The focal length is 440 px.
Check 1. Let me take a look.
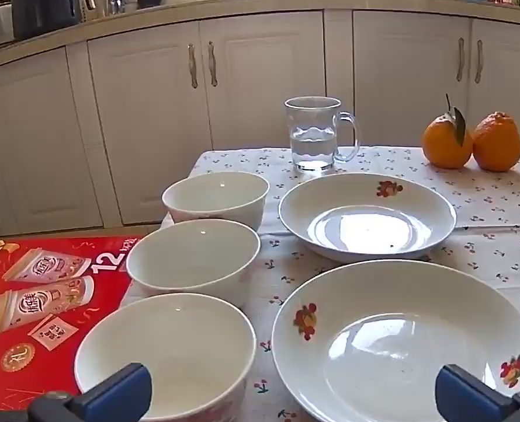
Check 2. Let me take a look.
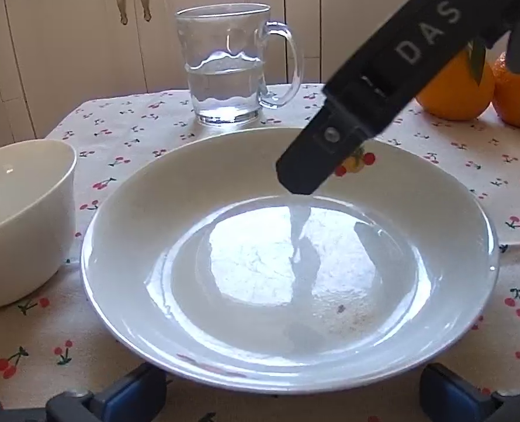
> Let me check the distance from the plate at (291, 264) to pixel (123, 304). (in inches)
roughly 3 inches
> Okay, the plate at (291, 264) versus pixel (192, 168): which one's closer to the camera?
the plate at (291, 264)
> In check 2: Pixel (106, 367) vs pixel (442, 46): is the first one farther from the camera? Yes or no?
yes
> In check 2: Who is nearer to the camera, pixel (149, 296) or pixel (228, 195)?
pixel (149, 296)
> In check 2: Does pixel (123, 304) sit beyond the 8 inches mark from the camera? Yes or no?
no
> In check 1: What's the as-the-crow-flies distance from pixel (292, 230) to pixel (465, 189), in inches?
roughly 11 inches
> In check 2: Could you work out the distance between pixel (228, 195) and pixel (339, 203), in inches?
roughly 2 inches
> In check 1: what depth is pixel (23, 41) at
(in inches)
roughly 49 inches
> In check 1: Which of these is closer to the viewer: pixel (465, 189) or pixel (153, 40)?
pixel (465, 189)
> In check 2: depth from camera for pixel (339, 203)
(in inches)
roughly 9 inches
